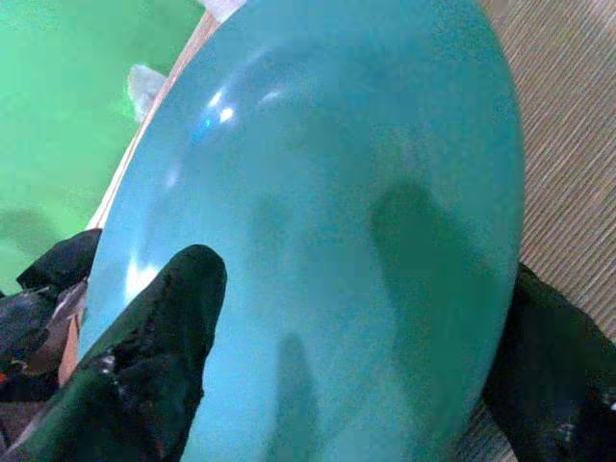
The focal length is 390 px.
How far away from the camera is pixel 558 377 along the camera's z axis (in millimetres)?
62

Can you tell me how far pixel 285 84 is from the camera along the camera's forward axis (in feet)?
0.56

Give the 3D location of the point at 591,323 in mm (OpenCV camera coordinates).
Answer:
(47, 16, 65)

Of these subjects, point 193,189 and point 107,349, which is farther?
point 193,189

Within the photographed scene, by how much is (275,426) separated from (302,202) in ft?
0.24

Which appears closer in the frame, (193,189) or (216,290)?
(216,290)

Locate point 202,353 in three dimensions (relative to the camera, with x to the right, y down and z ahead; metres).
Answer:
(-0.021, 0.025, 0.077)

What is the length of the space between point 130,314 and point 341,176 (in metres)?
0.08

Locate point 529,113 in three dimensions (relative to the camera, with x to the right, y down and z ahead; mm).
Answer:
(61, -31, 108)

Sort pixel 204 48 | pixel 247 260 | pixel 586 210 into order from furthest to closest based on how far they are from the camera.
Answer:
1. pixel 204 48
2. pixel 247 260
3. pixel 586 210

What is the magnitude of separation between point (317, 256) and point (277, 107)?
7.8 cm

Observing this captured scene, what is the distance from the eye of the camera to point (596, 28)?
4.14 inches

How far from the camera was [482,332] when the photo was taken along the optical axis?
0.218 ft

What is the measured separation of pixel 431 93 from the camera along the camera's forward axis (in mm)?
96

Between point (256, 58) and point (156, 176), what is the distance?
3.66 inches

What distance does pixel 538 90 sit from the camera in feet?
0.36

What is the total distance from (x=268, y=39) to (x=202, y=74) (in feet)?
0.16

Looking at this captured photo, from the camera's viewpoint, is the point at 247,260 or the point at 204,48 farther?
the point at 204,48

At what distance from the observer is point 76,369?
61 millimetres

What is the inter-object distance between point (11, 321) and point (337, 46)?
21.6cm

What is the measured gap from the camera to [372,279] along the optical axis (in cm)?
10.7

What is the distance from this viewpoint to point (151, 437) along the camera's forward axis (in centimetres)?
6.2

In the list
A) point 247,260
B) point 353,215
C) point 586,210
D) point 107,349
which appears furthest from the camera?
point 247,260
